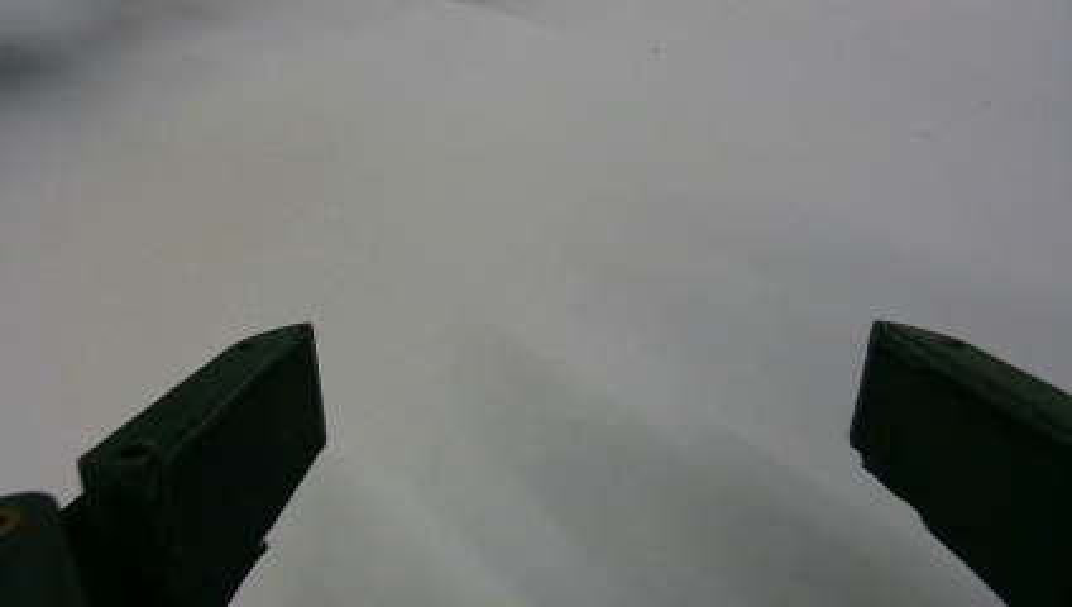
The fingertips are 3.3 cm off the table.
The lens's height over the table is 12.9 cm.
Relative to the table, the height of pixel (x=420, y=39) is 0.0 cm.
